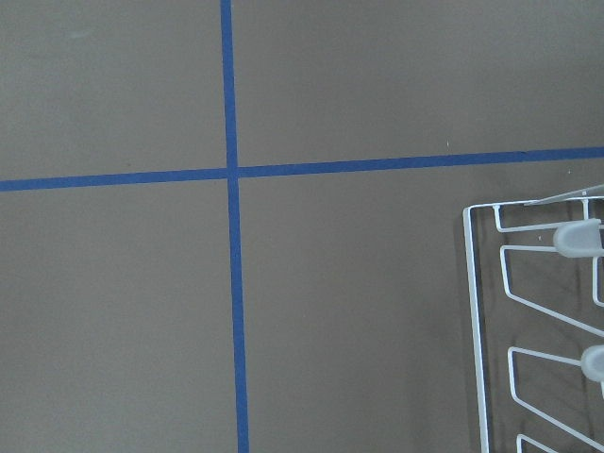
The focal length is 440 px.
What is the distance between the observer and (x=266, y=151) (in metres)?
0.409

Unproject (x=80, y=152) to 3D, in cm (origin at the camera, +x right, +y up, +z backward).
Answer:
(-21.0, 7.2, -41.6)

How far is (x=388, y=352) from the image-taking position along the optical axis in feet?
1.290

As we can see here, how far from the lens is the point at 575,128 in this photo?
400mm

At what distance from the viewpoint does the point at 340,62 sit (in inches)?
16.19

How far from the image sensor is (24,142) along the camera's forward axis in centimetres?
41.9

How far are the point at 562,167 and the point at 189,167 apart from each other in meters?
0.344

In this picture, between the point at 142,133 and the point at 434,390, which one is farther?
the point at 142,133

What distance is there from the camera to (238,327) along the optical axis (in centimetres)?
40.1

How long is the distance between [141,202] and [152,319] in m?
0.110

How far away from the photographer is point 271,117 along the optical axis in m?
0.411

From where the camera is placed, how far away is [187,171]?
41.1 cm

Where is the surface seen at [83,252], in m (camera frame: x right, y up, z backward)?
(-0.205, -0.023, -0.411)

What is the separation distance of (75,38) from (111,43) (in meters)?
0.036

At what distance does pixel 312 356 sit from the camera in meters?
0.396

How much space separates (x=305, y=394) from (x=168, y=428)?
12.9 cm

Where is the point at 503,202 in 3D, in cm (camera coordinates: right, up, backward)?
(17.7, 2.3, -38.6)

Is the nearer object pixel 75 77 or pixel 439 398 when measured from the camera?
pixel 439 398

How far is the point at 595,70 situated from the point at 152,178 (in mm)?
424

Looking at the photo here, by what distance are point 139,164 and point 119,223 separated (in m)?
0.058

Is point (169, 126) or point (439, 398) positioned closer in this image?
point (439, 398)
